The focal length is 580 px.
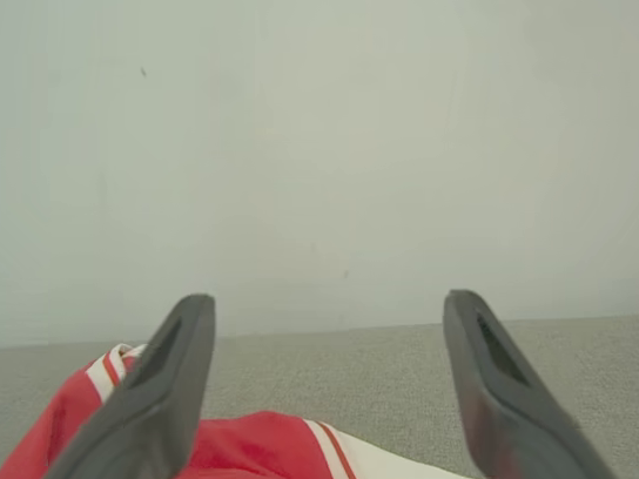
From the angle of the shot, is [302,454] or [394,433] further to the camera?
[394,433]

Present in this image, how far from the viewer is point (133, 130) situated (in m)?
0.654

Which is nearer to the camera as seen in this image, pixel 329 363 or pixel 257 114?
pixel 329 363

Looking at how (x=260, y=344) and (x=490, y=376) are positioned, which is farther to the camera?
(x=260, y=344)

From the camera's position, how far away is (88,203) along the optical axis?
27.17 inches

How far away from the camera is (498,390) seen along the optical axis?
0.271 ft

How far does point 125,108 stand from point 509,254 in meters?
0.445

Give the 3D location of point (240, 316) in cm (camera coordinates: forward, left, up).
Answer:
(69.0, 9.3, -9.3)

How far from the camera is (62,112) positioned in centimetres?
66.7

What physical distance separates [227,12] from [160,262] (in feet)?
0.941

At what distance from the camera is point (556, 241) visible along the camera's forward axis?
1.930 ft

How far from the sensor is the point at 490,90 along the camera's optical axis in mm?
565

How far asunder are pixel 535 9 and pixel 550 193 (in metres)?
0.173

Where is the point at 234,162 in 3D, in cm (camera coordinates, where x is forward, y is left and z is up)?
(63.9, 9.0, 8.3)

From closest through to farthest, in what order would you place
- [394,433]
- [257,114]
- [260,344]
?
1. [394,433]
2. [260,344]
3. [257,114]

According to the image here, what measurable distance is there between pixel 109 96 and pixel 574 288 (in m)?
0.544

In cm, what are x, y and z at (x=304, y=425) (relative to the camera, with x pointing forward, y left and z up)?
(28.9, 0.7, -9.6)

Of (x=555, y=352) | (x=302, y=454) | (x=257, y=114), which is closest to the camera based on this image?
(x=302, y=454)

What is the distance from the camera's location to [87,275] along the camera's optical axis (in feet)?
2.353

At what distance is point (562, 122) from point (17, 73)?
0.585m

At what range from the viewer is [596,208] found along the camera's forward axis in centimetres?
57.1

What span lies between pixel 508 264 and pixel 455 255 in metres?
0.057

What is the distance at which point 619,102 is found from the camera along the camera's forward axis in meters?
0.543
